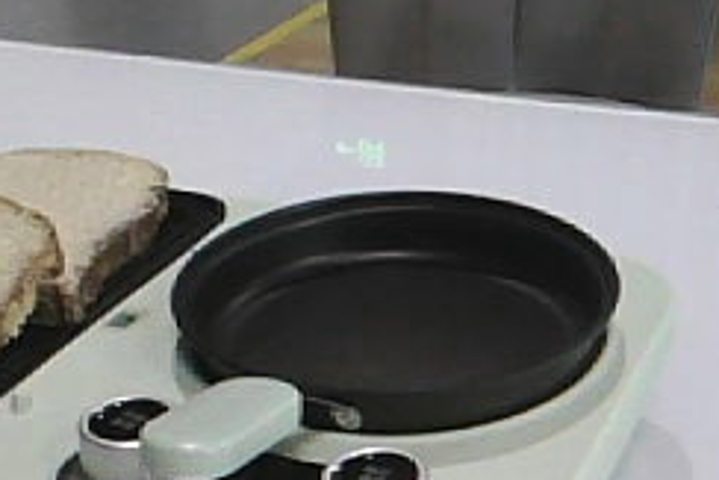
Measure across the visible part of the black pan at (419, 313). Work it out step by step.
Real size ≈ 15.7 cm
Edge pixels: (175, 312), (611, 312)
Size in the image = 611 - 175 = 436 px
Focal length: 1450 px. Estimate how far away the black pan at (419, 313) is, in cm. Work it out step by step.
Distance from the camera = focal length · real size / size in the image = 1450 · 15.7 / 436 = 52.2 cm
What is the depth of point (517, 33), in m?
1.820
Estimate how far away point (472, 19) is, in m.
1.792
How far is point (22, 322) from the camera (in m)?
0.528
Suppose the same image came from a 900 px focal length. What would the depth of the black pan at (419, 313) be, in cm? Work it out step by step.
Distance from the camera = focal length · real size / size in the image = 900 · 15.7 / 436 = 32.4 cm
